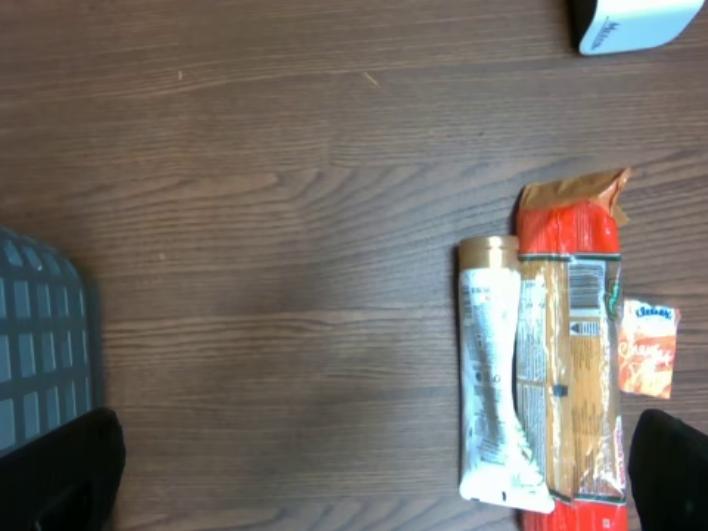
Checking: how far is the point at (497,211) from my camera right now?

42 centimeters

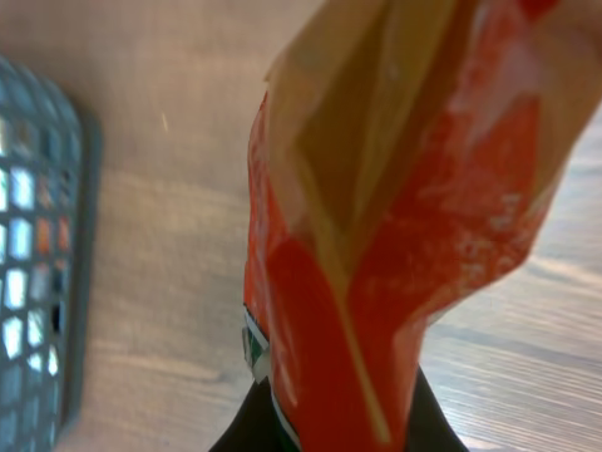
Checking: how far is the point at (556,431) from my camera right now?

32 centimeters

